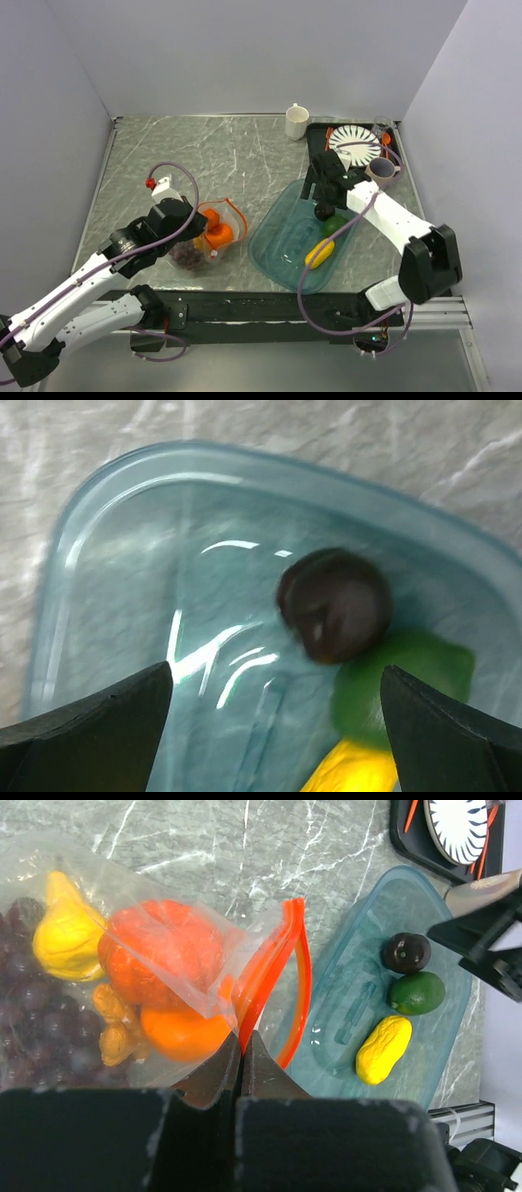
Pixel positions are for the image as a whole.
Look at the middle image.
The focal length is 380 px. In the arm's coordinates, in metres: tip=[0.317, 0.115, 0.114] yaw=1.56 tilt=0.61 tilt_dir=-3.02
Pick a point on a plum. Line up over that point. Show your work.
Plum: at (335, 604)
Spot straight below the gripper: (288, 632)
Error right in the image ≈ 0.026 m
Error up in the image ≈ 0.018 m
Image right, in the arm's axes = (cos(yaw), sin(yaw)) = (cos(1.56), sin(1.56)) = (0.011, 1.000)
Image up, in the arm's axes = (-sin(yaw), cos(yaw)) = (-1.000, 0.011)
Move = error right * image right + error up * image up = 0.026 * (0.011, 1.000) + 0.018 * (-1.000, 0.011) = (-0.018, 0.026) m
Goal = tip + move = (0.317, 0.115) + (-0.018, 0.026) = (0.299, 0.141) m
Distance to move = sqrt((-0.018)^2 + 0.026^2) = 0.032 m
Lined up to begin with (within 0.02 m)? 0.032 >= 0.02, so no
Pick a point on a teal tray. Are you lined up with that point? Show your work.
Teal tray: at (116, 619)
Spot straight below the gripper: (288, 632)
Error right in the image ≈ -0.126 m
Error up in the image ≈ -0.006 m (measured parallel to the ground, though from here the point appears above the landing spot)
Image right, in the arm's axes = (cos(yaw), sin(yaw)) = (cos(1.56), sin(1.56)) = (0.011, 1.000)
Image up, in the arm's axes = (-sin(yaw), cos(yaw)) = (-1.000, 0.011)
Move = error right * image right + error up * image up = -0.126 * (0.011, 1.000) + (-0.006) * (-1.000, 0.011) = (0.005, -0.126) m
Goal = tip + move = (0.317, 0.115) + (0.005, -0.126) = (0.322, -0.011) m
Distance to move = sqrt(0.005^2 + (-0.126)^2) = 0.126 m
Lined up (within 0.02 m)? 0.126 >= 0.02, so no
